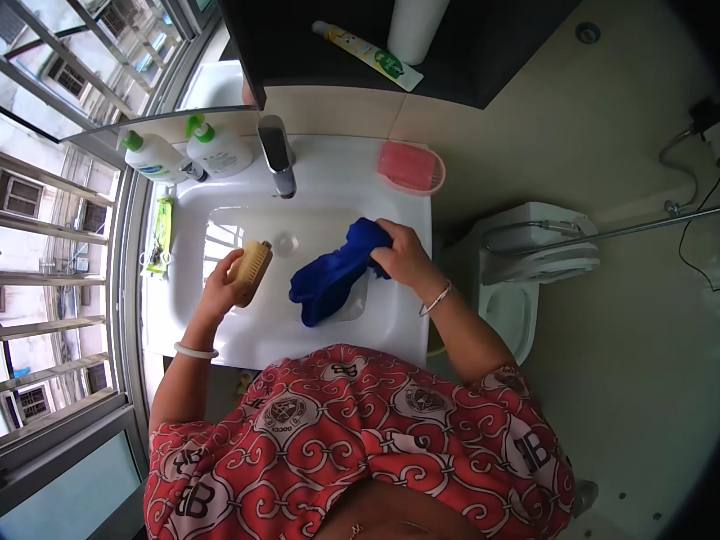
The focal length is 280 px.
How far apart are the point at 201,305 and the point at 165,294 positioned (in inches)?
6.82

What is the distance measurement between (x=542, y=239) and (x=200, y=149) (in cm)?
90.8

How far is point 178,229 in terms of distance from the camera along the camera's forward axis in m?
0.49

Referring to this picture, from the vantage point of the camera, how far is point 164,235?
47.0cm

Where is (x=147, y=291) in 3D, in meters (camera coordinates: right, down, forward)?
(-0.449, 0.049, 0.463)

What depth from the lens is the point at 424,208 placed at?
0.53 m

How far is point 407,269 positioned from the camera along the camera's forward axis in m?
0.36

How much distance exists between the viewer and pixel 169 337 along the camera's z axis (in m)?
0.47

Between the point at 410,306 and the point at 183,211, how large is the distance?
50.9 centimetres

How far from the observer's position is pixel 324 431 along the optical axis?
233 millimetres

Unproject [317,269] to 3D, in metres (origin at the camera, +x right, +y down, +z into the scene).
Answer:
(-0.080, -0.001, 0.519)

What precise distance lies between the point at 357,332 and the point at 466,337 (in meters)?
0.24

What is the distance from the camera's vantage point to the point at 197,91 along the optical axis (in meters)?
0.48

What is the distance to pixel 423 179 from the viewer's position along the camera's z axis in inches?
20.09

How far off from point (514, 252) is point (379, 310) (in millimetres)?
598

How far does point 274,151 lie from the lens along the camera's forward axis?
0.37 metres

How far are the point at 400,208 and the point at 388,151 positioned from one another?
4.53 inches

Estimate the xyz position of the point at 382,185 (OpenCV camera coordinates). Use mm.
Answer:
(45, -163, 522)
